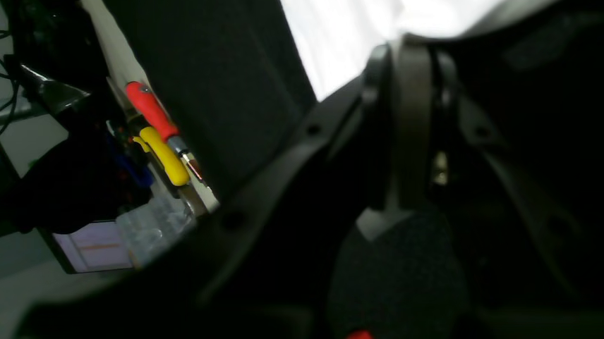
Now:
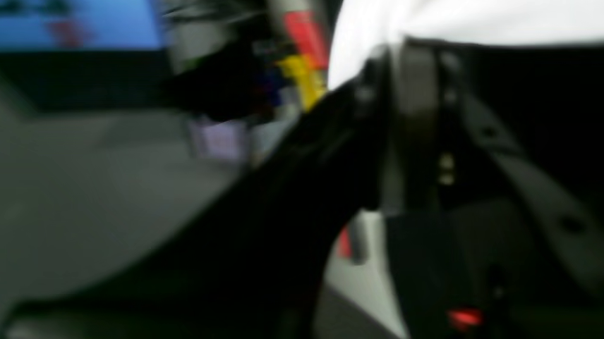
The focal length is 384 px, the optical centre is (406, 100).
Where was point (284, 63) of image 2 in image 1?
[139, 137]
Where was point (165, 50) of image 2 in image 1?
[5, 156]
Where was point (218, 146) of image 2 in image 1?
[97, 251]
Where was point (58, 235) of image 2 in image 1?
out of view
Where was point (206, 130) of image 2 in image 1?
[76, 236]
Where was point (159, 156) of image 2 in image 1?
[27, 284]
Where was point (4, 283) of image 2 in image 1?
out of view
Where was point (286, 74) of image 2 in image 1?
[146, 148]
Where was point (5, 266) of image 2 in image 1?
out of view
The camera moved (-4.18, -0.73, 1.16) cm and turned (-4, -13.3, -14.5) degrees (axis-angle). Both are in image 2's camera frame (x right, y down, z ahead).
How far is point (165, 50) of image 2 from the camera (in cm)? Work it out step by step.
Match in image 1: (5, 156)
Lens distortion: too large to triangulate
Depth ≈ 91.4 cm
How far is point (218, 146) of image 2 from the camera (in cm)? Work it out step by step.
Match in image 1: (97, 251)
Lens distortion: small
Corrected for the turn = (97, 251) rotated by (4, 13.3, 14.5) degrees = (206, 144)
Disparity in x = 206 − 218 = -12 px
Pixels from centre = 206 − 406 = -200 px
Depth = (focal length × move right − pixels from centre × move ahead) / disparity = (384 × (-4.18) − (-200) × 1.16) / (-12) = (-1605.12 − (-232)) / (-12) = -1373.12 / (-12) = 114.4 cm
